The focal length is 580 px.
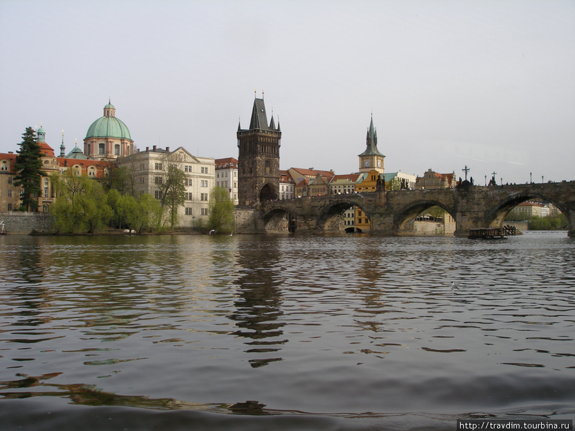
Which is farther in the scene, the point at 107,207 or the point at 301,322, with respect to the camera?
the point at 107,207

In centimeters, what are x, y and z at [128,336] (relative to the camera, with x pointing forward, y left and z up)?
(920, 250, -191)

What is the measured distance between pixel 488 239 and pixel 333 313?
58175 mm

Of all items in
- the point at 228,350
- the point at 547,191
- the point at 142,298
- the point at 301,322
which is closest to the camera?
the point at 228,350

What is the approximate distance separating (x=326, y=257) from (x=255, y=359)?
959 inches

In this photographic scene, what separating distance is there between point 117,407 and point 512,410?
154 inches

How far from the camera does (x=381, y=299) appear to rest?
13852mm

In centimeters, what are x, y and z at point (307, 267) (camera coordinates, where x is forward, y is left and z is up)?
(2433, -84, -218)

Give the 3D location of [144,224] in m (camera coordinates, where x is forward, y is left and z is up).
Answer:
(78.81, 19.35, -1.21)

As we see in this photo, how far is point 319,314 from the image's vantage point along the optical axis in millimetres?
11586

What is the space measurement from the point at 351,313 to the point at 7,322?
6.45 meters

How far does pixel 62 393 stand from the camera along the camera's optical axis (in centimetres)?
619

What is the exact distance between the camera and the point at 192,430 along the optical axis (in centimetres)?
521

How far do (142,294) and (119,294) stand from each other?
1.91 ft

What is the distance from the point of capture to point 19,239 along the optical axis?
59.5 meters

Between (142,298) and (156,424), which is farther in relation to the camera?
(142,298)

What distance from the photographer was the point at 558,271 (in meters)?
22.7

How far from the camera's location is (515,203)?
7594 centimetres

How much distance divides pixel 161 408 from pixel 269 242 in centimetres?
5102

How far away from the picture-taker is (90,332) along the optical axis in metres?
9.60

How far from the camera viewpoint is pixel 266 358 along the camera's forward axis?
25.6 feet

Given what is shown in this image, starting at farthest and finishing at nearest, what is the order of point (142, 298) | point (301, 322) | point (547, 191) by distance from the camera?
point (547, 191) > point (142, 298) > point (301, 322)

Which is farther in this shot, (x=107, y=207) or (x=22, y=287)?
(x=107, y=207)
